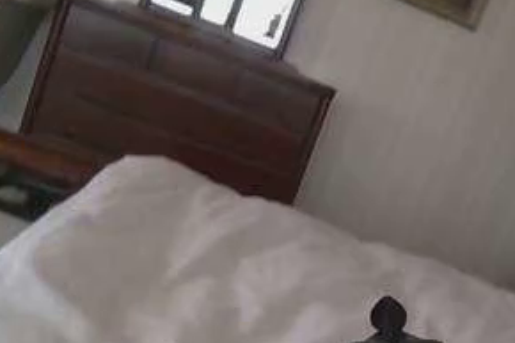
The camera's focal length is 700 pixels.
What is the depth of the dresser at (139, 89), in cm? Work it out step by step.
Physical span ≈ 112.6 cm
Opposite edges: (42, 60), (314, 143)
Span in pixels = √((314 - 42)² + (143 - 60)²) = 284 px
Depth = focal length · physical span / span in pixels = 700 · 112.6 / 284 = 277.5 cm
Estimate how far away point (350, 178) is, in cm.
354.3
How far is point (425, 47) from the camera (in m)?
3.461
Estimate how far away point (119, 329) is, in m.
0.658
